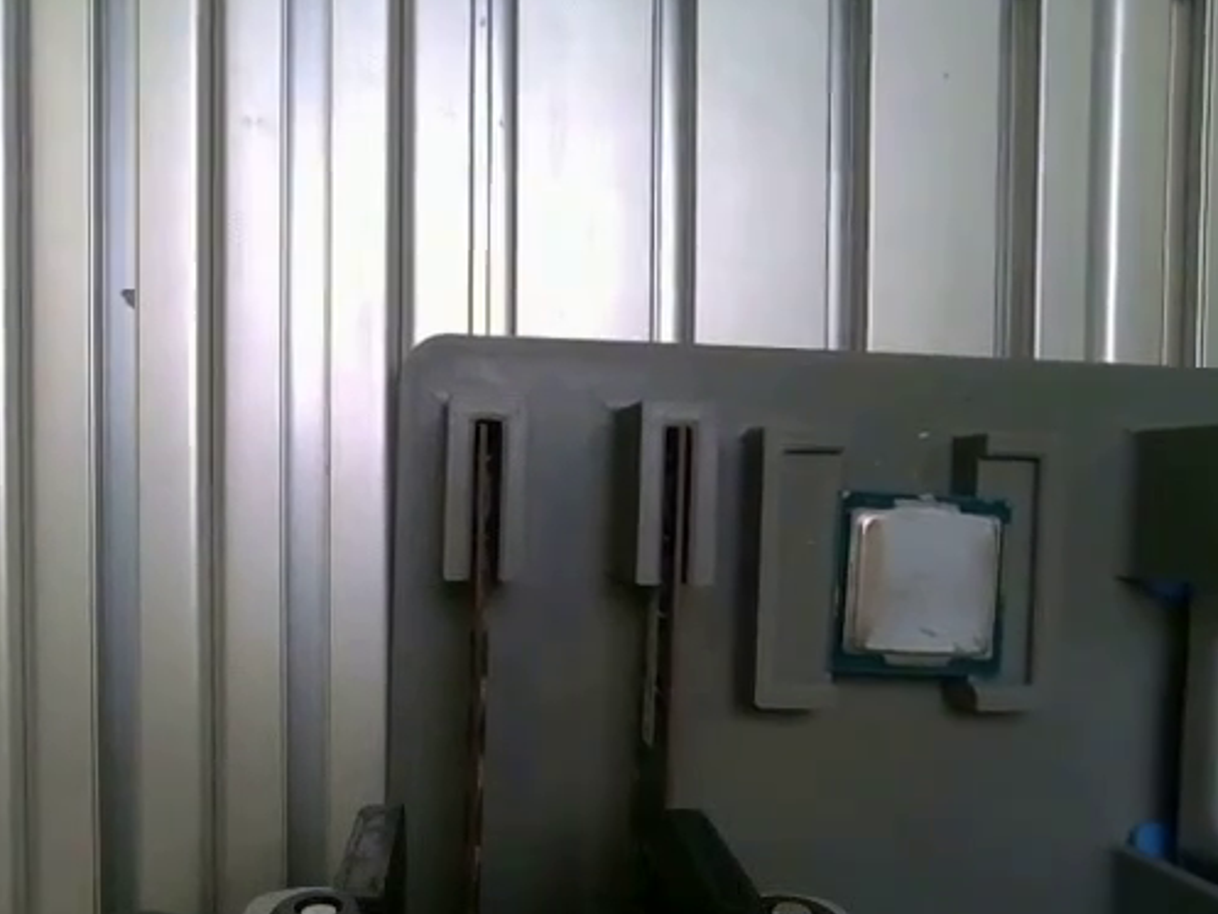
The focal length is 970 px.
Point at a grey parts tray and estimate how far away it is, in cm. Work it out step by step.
Pixel: (912, 800)
Edge pixels: (394, 707), (1172, 739)
Size in the image = sqrt((1172 - 394)**2 + (739 - 707)**2) = 779 px
Physical size ~ 17.2 cm
Depth = focal length * physical size / size in the image = 970 * 17.2 / 779 = 21.4 cm
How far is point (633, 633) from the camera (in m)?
0.203
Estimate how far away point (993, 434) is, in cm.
19.7
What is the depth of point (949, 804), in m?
0.210
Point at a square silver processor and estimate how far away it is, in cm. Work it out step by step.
Pixel: (922, 559)
Edge pixels: (917, 659), (927, 500)
Size in the image = sqrt((927 - 917)**2 + (659 - 500)**2) = 159 px
Physical size ~ 3.2 cm
Depth = focal length * physical size / size in the image = 970 * 3.2 / 159 = 19.5 cm
